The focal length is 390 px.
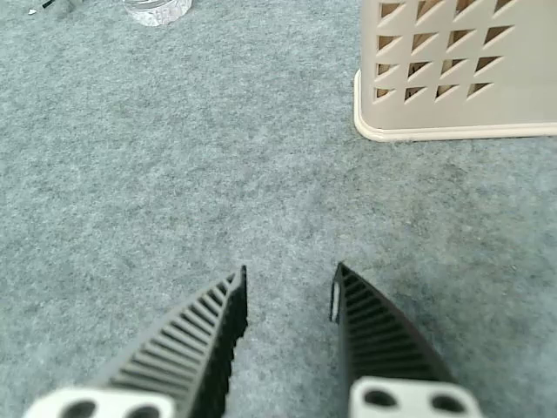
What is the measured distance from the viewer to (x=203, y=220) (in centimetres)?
20.6

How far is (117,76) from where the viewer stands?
0.935 feet

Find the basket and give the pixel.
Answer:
[452,70]

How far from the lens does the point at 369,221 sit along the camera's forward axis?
0.20 meters

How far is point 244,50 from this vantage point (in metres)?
0.27

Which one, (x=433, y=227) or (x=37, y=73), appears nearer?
(x=433, y=227)

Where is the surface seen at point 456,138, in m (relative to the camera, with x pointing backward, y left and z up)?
(-0.212, -0.099, 0.034)

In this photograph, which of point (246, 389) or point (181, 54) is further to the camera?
point (181, 54)

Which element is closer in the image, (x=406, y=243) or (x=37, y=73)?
(x=406, y=243)

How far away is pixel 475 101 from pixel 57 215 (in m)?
0.23

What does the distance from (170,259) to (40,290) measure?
6.7cm

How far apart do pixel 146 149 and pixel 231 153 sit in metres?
0.06

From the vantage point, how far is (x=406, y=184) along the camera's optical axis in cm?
20.1

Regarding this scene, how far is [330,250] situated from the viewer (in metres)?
0.19

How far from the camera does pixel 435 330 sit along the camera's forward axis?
0.563 ft

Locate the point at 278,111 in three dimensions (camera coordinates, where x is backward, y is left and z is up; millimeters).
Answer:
(-238, -5, 55)

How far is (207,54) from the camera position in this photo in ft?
0.91

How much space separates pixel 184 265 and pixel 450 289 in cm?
12.3
